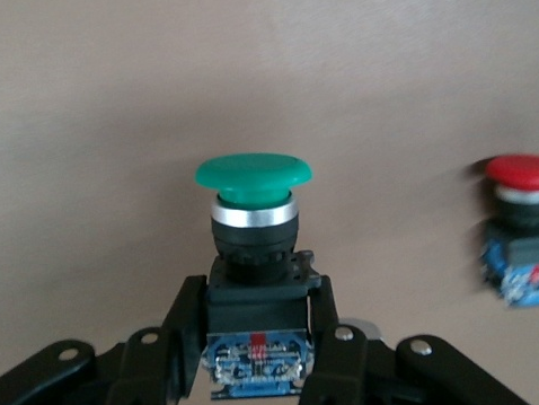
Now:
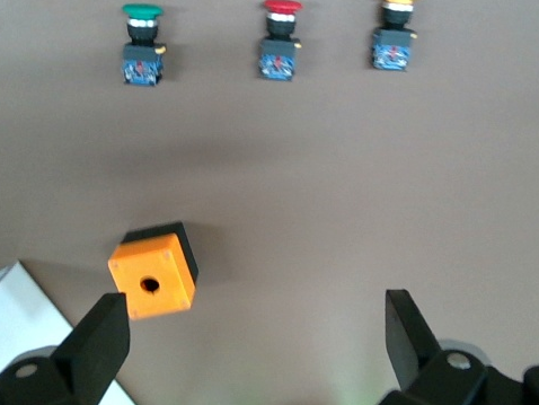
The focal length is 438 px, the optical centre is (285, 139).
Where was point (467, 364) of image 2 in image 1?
on the gripper
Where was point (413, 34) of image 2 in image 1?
out of view
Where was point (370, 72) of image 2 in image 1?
out of view
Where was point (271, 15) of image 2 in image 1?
[504, 198]
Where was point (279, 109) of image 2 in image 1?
[514, 340]
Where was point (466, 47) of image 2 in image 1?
out of view
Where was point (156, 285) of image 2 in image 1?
out of view
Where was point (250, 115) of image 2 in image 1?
hidden
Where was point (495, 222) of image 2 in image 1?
out of view
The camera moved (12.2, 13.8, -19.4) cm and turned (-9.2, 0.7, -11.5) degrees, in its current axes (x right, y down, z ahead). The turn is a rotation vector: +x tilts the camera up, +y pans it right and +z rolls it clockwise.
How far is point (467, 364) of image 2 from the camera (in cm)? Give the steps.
In image 1: it moves with the camera, so can't triangulate
Depth by eye ~ 10.1 cm
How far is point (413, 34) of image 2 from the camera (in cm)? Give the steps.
In image 1: out of view, so can't triangulate
Depth by eye ~ 43.4 cm
